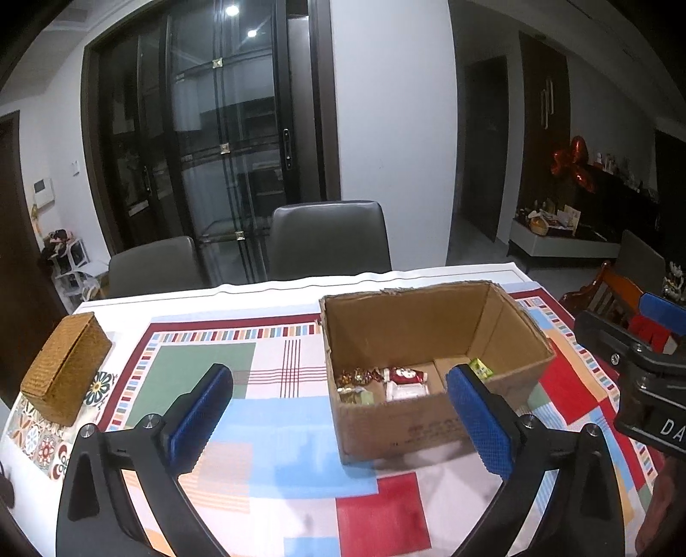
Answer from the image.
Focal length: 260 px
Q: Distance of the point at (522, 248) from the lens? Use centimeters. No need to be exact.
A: 194 centimeters.
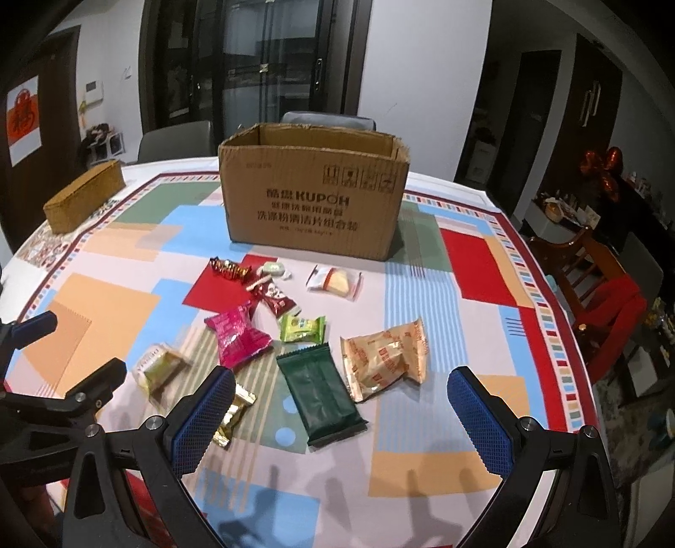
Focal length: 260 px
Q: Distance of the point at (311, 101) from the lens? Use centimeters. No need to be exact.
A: 116 centimeters.
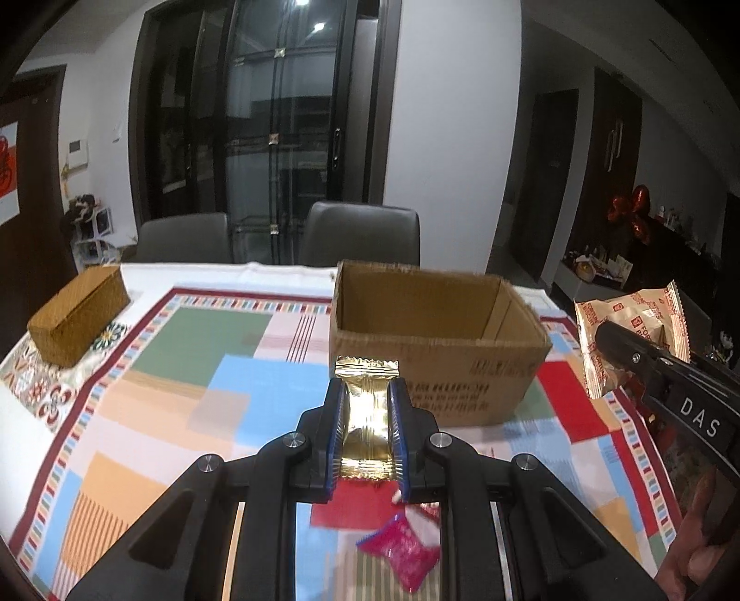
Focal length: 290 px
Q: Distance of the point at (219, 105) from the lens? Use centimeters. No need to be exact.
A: 105 centimeters.
